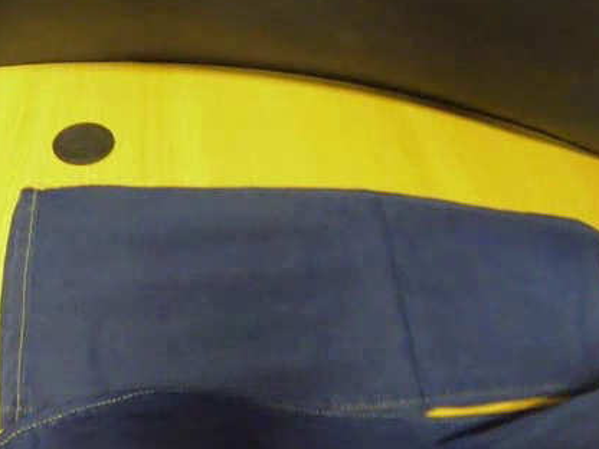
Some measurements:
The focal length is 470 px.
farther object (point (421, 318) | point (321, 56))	point (321, 56)
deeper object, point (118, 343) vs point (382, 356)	point (382, 356)
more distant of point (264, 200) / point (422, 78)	point (422, 78)
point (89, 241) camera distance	308 mm
